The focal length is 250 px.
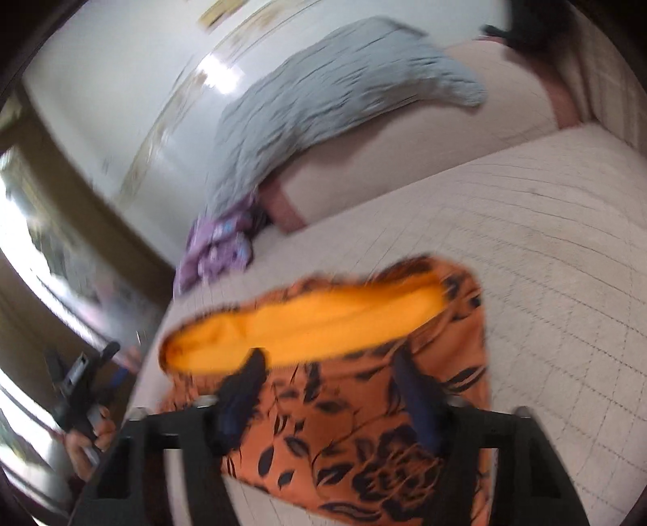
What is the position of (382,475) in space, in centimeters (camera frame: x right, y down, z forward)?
(4.1, 14.4, 14.5)

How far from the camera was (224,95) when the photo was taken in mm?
561

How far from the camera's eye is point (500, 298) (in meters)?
0.20

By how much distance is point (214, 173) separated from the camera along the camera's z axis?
0.47m

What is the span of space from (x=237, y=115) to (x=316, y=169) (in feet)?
0.89

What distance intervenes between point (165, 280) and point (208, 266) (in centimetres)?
77.3

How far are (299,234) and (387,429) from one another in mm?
458

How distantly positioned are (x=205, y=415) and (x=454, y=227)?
1.100 feet

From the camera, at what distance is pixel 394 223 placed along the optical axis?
0.38 metres

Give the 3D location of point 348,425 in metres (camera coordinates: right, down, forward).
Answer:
(0.018, 0.118, 0.187)

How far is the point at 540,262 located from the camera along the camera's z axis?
0.19m

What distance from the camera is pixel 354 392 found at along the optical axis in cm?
20.7

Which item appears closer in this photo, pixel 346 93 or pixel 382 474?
pixel 382 474

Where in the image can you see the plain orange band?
(307, 328)

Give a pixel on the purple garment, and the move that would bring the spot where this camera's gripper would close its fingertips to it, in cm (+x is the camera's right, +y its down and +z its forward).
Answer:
(218,251), offset (-25.0, -11.3, 40.0)

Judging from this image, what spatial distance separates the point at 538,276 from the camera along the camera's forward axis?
7.29 inches

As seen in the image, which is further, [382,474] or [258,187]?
[258,187]

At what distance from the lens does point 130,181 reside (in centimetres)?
81.2
